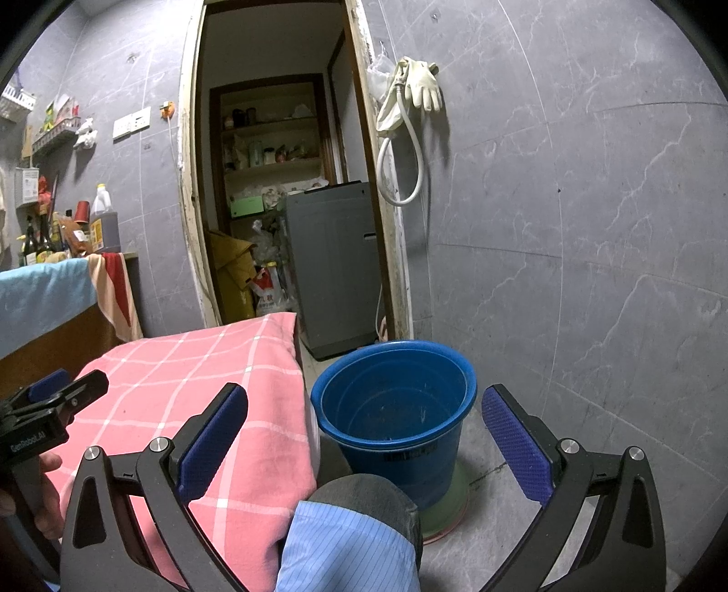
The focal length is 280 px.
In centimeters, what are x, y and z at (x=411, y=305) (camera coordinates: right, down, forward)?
(20.0, 1.0, 109.6)

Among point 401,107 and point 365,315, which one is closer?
point 401,107

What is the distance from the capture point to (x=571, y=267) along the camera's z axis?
46.2cm

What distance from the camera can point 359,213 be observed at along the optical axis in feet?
4.41

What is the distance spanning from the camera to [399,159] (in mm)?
935

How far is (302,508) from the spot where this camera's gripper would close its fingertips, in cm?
15.9

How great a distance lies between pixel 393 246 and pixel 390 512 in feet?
3.11

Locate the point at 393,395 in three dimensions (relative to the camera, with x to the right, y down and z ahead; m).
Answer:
(0.071, 0.204, 0.589)

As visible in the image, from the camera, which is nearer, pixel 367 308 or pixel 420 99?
pixel 420 99

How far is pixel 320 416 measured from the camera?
391 millimetres

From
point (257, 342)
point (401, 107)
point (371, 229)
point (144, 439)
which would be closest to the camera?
point (144, 439)

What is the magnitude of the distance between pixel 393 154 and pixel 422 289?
21.21 inches

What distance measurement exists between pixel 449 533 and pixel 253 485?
0.56 m

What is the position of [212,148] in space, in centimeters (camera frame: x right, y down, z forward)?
(-116.2, -121.3, 172.0)

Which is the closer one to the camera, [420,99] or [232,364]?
[232,364]

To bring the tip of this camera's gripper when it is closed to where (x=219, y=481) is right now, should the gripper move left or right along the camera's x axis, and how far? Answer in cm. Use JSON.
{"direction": "left", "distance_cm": 12.8}

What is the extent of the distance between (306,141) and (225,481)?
7.689 feet

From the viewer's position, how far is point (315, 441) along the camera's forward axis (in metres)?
0.31

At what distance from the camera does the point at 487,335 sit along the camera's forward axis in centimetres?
79.7

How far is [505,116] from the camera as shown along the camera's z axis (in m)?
0.50

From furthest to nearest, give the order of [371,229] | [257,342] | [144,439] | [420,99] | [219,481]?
[371,229] > [420,99] > [257,342] > [144,439] > [219,481]

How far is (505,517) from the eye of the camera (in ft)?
1.54

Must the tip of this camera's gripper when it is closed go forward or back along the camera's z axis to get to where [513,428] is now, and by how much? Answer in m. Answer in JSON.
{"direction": "back", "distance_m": 0.050}

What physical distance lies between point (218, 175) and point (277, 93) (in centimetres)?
89.0

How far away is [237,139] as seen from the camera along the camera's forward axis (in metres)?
1.79

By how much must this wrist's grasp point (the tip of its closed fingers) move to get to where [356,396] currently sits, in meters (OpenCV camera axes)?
(-0.009, 0.158, 0.431)

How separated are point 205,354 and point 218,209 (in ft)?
5.87
